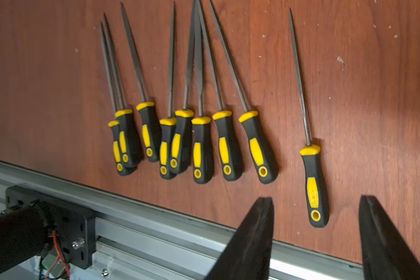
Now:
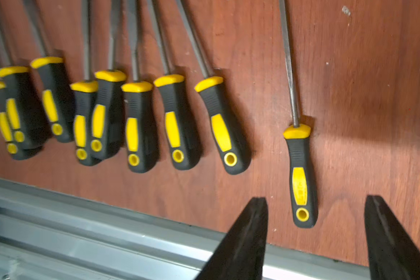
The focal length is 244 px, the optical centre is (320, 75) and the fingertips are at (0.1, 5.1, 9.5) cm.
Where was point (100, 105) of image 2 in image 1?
[177, 134]
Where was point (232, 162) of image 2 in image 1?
[264, 174]
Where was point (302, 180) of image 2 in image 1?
[314, 187]
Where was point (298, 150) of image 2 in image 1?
[310, 164]
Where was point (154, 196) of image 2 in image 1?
[210, 204]
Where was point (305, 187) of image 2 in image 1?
[316, 193]
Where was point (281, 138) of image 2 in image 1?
[299, 155]
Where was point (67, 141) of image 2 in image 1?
[155, 160]
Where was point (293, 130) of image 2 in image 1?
[307, 148]
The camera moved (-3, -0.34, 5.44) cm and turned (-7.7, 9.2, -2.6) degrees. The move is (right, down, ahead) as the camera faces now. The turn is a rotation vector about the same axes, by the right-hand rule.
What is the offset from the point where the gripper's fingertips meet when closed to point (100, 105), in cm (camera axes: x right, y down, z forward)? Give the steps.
Same point in image 1: (177, 134)
Lens distortion: small
Corrected for the turn = (177, 134) rotated by (7.7, -9.2, 2.6) degrees = (120, 97)
Parallax in x = 120 - 100 = 20 px
Pixels from centre = 120 - 320 = -200 px
Depth = (focal length * move right - pixels from centre * move ahead) / parallax = (244 * (-3) - (-200) * 5.44) / 20 = (-732 - (-1088)) / 20 = 356 / 20 = 17.8 cm
Right of the camera = (x - centre x) * depth / focal length = (100 - 320) * 17.8 / 244 = -16.0 cm
Down from the camera = (y - centre y) * depth / focal length = (105 - 75) * 17.8 / 244 = 2.2 cm
Offset = (right, down, depth) - fingertips = (-16.0, 2.2, 17.8) - (0.1, 5.1, 9.5) = (-16.1, -2.9, 8.3) cm
Between the fingers? no
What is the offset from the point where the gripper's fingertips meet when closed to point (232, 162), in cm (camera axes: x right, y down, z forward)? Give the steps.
Same point in image 1: (264, 174)
Lens distortion: small, but non-square pixels can throw off triangulation
Estimated depth ≈ 15.8 cm
Right of the camera ≈ -5.7 cm
Down from the camera ≈ 5.3 cm
Offset = (right, down, depth) - fingertips = (-5.7, 5.3, 15.8) - (0.1, 5.1, 9.5) = (-5.8, 0.2, 6.3) cm
Between the fingers? no
